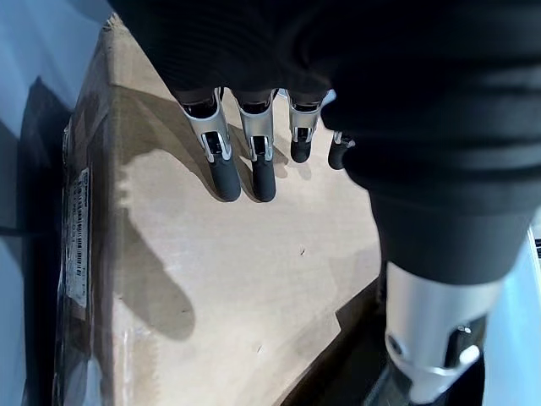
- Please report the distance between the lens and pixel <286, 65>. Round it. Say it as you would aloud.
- seven centimetres
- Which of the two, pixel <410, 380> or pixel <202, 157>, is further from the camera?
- pixel <202, 157>
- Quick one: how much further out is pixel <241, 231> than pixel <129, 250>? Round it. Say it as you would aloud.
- four centimetres
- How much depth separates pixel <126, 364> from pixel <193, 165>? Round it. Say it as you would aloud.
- four centimetres
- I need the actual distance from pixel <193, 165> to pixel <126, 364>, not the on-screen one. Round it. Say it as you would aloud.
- nine centimetres
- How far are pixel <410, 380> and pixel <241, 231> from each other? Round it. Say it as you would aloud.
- eleven centimetres
